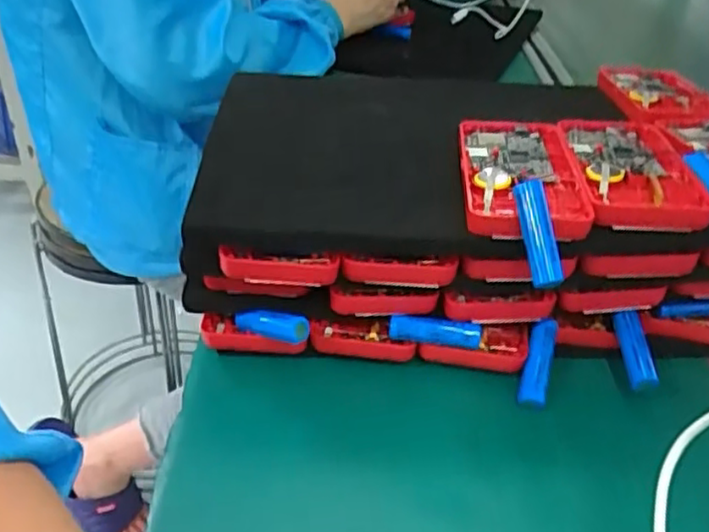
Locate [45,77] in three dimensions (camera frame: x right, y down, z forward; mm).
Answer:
(-348, -212, 756)

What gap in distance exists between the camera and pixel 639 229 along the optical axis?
34.2 cm

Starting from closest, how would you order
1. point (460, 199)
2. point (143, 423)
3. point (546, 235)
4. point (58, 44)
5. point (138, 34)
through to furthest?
1. point (546, 235)
2. point (460, 199)
3. point (138, 34)
4. point (58, 44)
5. point (143, 423)

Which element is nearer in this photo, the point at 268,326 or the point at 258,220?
the point at 258,220

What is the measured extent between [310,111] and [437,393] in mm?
238

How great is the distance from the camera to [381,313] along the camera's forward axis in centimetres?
37.7

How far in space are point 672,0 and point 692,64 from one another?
0.155 meters

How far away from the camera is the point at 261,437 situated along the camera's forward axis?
0.392m

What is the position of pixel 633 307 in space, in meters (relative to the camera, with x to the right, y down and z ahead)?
(0.158, 0.024, 0.385)

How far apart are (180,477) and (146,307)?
0.977 meters

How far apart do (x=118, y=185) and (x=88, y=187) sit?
0.146 feet

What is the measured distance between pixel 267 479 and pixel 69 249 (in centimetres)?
68.0

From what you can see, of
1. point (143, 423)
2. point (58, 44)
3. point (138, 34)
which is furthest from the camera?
point (143, 423)

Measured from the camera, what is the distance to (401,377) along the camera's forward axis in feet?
1.289

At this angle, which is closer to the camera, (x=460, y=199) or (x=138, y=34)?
(x=460, y=199)

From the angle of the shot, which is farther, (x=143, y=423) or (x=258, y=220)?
(x=143, y=423)

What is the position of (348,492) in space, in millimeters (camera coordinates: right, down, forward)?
(-3, 128, 383)

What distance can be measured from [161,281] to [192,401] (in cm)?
50.2

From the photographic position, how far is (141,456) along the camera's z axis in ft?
3.265

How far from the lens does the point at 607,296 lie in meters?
0.380

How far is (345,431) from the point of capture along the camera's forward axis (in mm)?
393

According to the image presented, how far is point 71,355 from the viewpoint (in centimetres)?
135.9

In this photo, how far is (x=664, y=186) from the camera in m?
0.368
